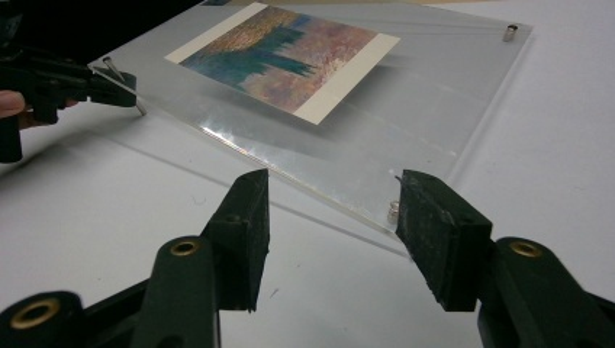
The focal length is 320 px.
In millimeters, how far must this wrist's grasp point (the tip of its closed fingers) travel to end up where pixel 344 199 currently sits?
92

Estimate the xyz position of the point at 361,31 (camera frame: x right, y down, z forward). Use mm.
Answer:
(51, -132, 291)

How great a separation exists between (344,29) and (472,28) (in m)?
0.133

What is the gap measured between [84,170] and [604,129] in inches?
16.09

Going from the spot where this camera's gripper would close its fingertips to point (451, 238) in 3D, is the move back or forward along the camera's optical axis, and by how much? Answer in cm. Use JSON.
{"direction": "back", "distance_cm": 4.0}

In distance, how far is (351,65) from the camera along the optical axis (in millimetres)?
259

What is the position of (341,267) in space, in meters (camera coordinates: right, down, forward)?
(0.019, 0.051, 0.171)

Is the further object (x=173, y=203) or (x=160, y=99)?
(x=160, y=99)

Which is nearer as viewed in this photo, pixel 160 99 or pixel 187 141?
pixel 187 141

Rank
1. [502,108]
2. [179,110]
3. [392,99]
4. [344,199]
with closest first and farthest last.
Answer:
1. [344,199]
2. [502,108]
3. [392,99]
4. [179,110]

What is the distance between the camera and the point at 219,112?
1.039ft

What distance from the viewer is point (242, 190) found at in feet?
0.284

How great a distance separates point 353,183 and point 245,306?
14.5 cm

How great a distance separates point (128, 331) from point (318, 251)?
0.128 metres

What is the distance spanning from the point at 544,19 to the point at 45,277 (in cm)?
46.3

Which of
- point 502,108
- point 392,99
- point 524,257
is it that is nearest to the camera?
point 524,257

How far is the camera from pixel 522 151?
0.197 meters

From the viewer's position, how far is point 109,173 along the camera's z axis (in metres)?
0.285

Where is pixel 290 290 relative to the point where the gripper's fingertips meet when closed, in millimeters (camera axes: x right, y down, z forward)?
(-17, 56, 56)

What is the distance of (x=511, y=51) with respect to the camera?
10.74 inches

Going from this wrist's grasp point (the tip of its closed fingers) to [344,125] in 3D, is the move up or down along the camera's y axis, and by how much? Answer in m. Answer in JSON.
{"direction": "up", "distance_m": 0.045}

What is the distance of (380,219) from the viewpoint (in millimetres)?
186

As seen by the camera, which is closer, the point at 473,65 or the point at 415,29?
the point at 473,65

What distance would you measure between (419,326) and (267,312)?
0.074 meters

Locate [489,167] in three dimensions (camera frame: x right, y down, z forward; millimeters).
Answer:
(113, -4, 194)

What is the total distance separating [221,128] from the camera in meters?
0.294

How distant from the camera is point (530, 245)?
0.068 meters
